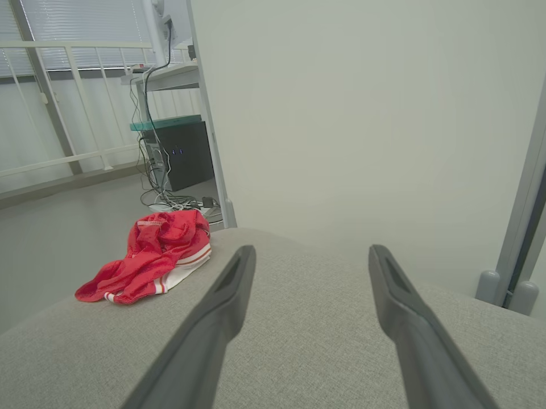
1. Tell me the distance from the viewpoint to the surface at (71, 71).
244.4 centimetres
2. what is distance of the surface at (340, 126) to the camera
73.5 centimetres
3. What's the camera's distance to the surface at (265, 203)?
105.2 centimetres
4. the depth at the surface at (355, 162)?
73.3 centimetres
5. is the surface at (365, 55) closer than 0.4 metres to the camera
no
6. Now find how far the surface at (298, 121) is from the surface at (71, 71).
245.0 centimetres
